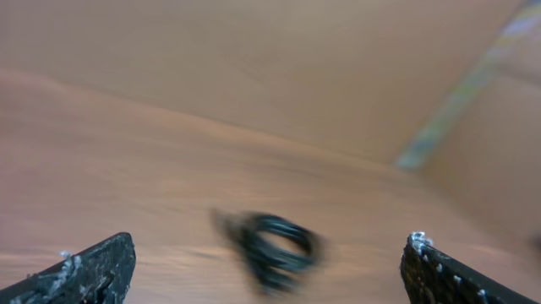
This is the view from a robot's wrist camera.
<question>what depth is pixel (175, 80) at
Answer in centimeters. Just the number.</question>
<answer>58.0</answer>
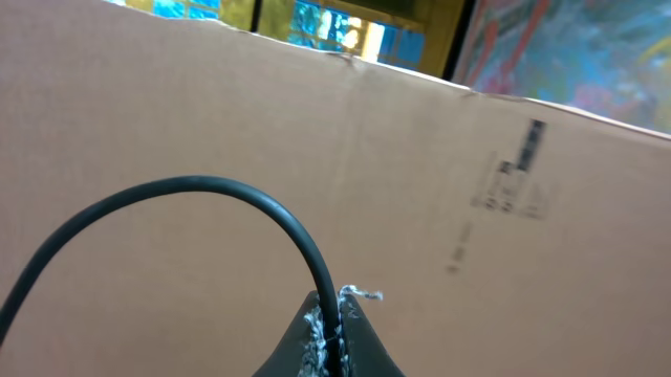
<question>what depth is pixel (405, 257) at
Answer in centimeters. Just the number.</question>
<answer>41.7</answer>
